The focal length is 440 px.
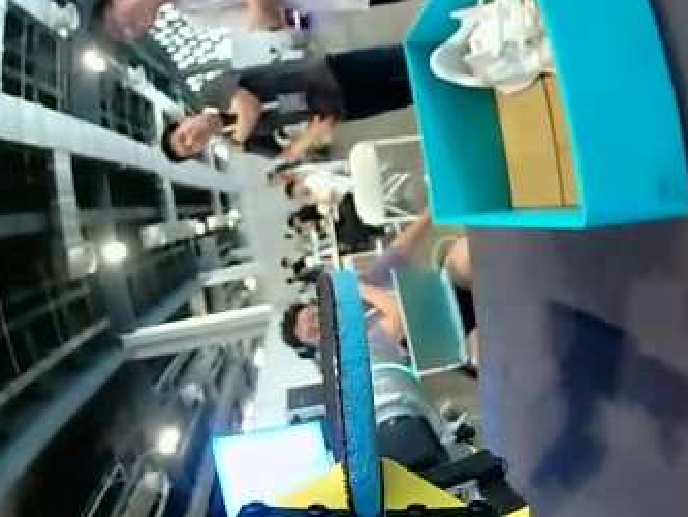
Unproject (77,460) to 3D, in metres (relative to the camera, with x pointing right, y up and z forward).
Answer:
(-2.942, -2.079, 3.699)

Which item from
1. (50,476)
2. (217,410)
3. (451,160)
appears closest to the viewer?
(451,160)

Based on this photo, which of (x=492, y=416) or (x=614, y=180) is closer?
(x=614, y=180)

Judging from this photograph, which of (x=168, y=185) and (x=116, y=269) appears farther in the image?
(x=168, y=185)

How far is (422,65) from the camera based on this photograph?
2.008 feet

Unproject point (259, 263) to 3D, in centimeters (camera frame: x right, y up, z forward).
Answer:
(-131.1, -6.8, 665.8)

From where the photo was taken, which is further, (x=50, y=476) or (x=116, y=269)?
(x=116, y=269)

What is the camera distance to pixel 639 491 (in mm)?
388

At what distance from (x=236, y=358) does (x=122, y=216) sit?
286.7 centimetres

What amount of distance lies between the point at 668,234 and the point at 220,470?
2.437 m

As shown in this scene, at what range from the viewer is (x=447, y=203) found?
635 mm

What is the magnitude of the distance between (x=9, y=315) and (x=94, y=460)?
1.873m

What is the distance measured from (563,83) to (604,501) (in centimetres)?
54.6

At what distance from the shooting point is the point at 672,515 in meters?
0.320

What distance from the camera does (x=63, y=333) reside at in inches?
171.69

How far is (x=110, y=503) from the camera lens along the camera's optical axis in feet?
12.933

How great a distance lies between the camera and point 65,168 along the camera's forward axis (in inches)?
173.81

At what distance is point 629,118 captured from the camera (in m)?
0.282

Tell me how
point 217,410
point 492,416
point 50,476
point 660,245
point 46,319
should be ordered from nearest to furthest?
point 660,245 → point 492,416 → point 50,476 → point 46,319 → point 217,410

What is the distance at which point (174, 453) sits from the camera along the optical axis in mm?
5344

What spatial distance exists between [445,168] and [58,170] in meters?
5.185

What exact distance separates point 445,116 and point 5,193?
489.5cm

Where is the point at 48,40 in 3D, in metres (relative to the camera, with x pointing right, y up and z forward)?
(-3.892, 2.964, 4.221)
